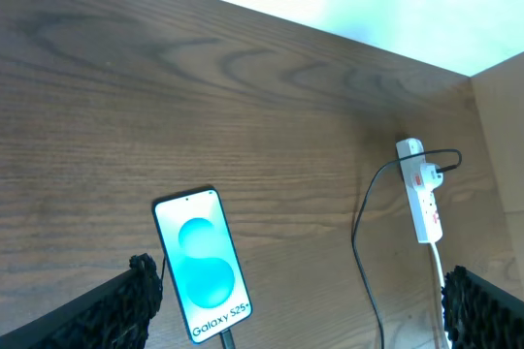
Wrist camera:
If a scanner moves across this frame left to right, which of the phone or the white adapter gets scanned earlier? the phone
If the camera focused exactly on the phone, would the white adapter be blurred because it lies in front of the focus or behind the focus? behind the focus
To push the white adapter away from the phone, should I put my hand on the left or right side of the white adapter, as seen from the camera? left
